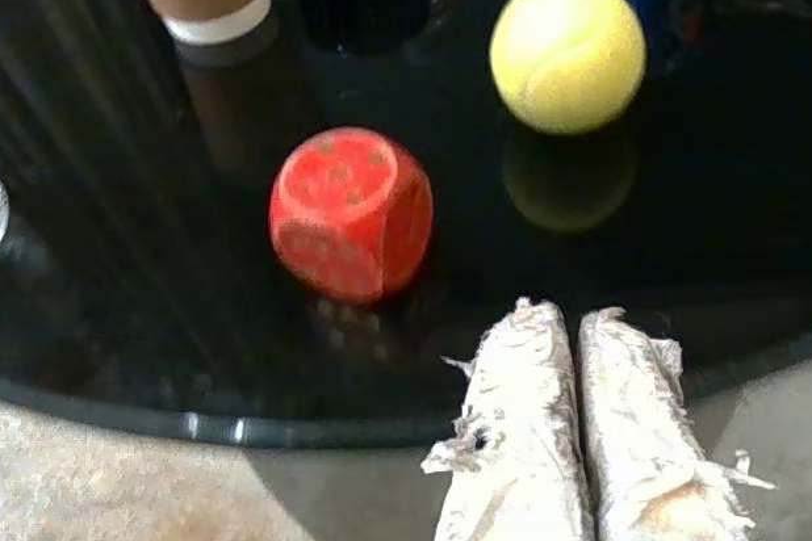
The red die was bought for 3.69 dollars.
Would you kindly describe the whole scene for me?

A few objects, including a red die and a yellow ball, sit on a glossy black table with a curved edge. Part of a brown and white object shows at the top, and two gripper fingers wrapped in ragged whitish material reach in from the bottom. A pale floor is visible beyond the table's edge.

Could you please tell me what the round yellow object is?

It looks like a tennis ball.

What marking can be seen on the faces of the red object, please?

Small round dots

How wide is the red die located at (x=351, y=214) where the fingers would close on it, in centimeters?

roughly 6.3 cm

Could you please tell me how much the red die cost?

3.69 dollars

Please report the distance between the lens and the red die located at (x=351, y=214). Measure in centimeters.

roughly 30.9 cm

